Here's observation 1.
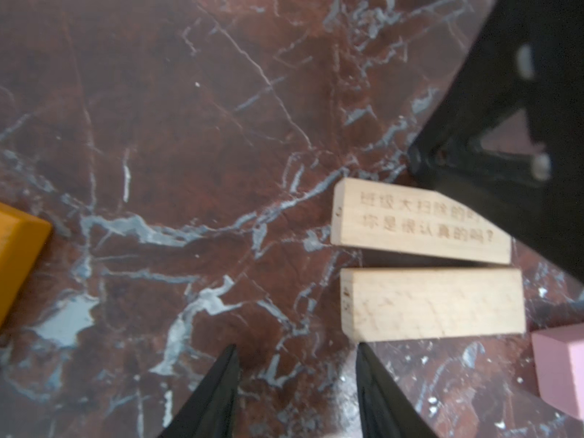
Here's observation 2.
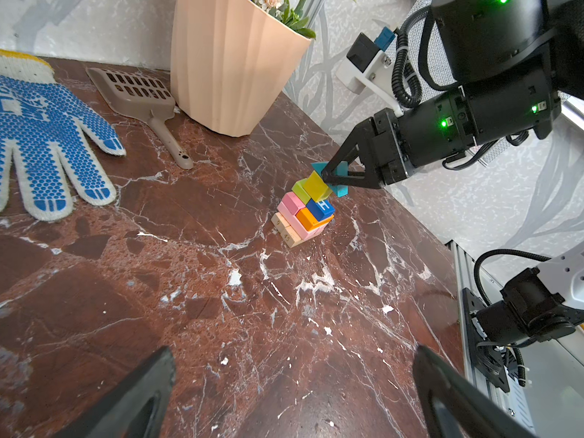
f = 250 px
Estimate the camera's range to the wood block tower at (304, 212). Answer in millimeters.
approximately 337mm
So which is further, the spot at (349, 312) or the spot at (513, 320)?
the spot at (513, 320)
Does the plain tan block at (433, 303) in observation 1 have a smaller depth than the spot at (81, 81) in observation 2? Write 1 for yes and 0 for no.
1
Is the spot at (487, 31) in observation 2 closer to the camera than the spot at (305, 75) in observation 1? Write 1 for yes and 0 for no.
0
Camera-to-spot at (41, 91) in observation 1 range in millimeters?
approximately 98mm
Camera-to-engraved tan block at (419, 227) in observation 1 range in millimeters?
approximately 98mm
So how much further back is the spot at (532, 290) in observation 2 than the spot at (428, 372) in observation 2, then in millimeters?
approximately 295mm
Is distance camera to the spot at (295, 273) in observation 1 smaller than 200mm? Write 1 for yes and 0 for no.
1
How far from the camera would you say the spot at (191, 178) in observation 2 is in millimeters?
approximately 325mm
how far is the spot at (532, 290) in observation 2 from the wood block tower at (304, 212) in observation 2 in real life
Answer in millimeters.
approximately 380mm
